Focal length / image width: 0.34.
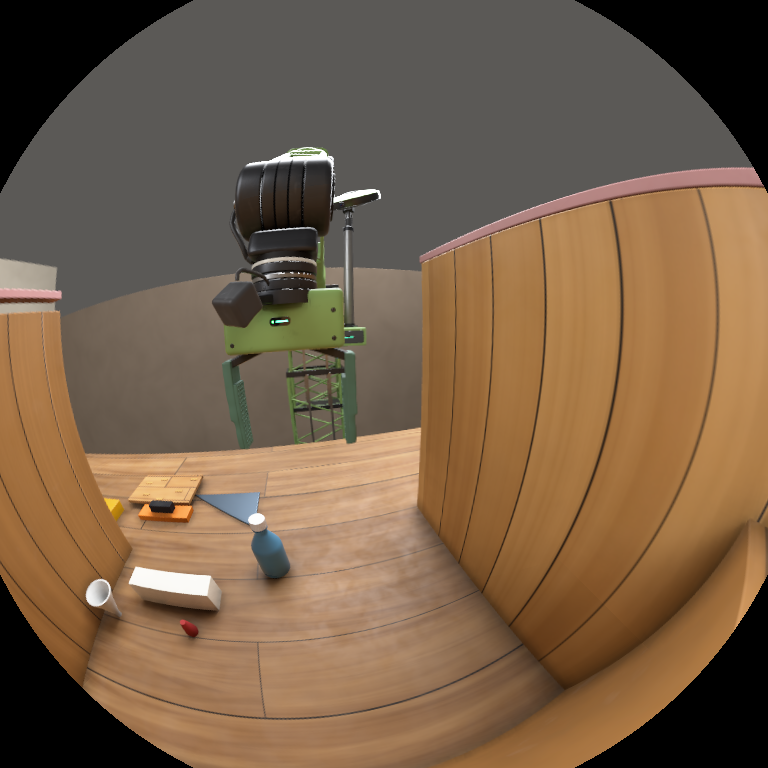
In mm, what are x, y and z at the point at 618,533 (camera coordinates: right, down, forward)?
(196, 125, 125)

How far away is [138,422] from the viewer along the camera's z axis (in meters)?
1.66

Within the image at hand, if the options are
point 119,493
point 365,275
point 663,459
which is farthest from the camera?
point 365,275

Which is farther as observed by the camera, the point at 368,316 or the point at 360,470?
the point at 368,316

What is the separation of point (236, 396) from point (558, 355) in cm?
30.7

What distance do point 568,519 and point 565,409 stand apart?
4.32 inches

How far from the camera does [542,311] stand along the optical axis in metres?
0.21

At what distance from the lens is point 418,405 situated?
252.7cm

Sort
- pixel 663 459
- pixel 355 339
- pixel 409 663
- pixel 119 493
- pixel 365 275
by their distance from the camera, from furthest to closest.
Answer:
1. pixel 365 275
2. pixel 355 339
3. pixel 119 493
4. pixel 409 663
5. pixel 663 459

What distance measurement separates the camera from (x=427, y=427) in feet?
1.56

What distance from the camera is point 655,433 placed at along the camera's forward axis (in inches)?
4.24

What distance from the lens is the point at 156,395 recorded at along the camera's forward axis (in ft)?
5.56

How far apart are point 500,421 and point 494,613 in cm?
31.2

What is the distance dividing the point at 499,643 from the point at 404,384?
2.25 m

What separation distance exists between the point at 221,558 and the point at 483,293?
63.3 cm

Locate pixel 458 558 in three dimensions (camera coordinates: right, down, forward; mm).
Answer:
(134, 313, 377)

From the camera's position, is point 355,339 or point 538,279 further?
point 355,339

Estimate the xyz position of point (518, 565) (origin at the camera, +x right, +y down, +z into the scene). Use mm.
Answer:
(170, 229, 238)

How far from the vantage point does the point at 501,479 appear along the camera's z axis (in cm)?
28.3

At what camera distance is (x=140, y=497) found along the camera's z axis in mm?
425

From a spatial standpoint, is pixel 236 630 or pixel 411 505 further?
pixel 411 505

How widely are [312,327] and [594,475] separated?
27.8 cm

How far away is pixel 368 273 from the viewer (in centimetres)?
209.4
